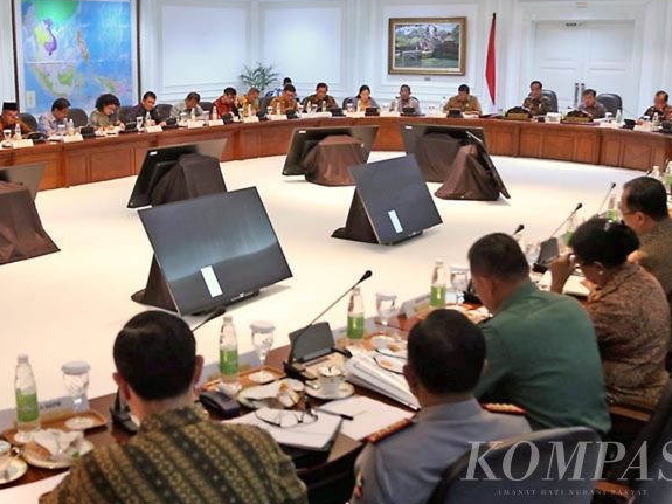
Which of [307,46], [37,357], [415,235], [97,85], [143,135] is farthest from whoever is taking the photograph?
[307,46]

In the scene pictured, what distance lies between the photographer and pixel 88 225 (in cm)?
832

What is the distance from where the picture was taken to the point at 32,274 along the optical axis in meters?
6.71

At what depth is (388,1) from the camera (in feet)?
53.8

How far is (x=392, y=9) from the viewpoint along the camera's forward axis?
1636 cm

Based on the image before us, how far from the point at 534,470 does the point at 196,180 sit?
7.03 metres

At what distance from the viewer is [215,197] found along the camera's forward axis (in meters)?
5.65

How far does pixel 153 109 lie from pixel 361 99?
3496 mm

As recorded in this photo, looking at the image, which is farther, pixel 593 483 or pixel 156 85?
pixel 156 85

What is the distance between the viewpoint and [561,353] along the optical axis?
2.71m

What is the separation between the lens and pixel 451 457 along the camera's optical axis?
2.07 metres

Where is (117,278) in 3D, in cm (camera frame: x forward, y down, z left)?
(659, 20, 160)

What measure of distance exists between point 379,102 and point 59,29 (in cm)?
599

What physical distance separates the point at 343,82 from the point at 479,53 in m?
2.67

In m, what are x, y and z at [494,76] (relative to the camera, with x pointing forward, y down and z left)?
(15.43, -2.94, -2.65)

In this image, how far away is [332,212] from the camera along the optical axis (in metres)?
9.15

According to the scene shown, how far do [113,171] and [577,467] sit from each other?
30.5 ft

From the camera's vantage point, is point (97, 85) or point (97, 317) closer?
point (97, 317)

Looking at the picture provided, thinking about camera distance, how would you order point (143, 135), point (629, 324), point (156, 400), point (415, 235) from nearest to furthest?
point (156, 400)
point (629, 324)
point (415, 235)
point (143, 135)

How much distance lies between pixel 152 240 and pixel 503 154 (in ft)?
28.8

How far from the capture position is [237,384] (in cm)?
307

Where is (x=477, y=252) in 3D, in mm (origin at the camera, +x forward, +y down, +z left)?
(2941, 0, -449)

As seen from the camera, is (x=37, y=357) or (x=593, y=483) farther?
(x=37, y=357)
